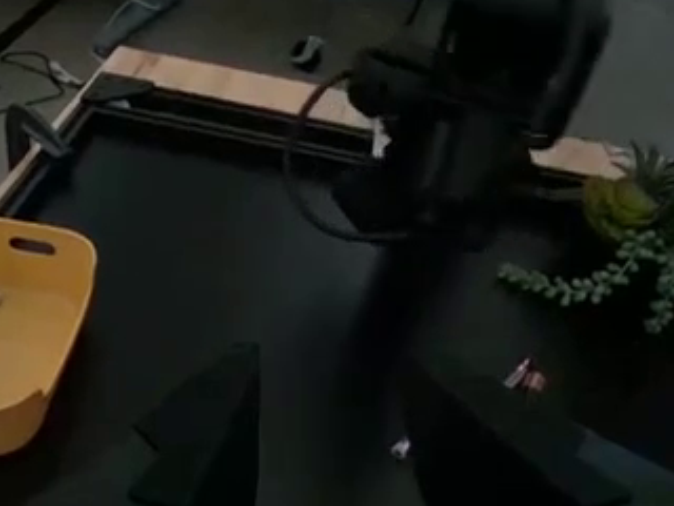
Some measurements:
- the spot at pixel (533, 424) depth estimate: 7.7 centimeters.
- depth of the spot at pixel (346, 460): 43.9 centimeters.
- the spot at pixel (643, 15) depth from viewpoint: 386.1 centimeters.
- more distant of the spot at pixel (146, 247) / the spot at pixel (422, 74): The spot at pixel (146, 247).
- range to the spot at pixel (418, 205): 45.7 centimeters.
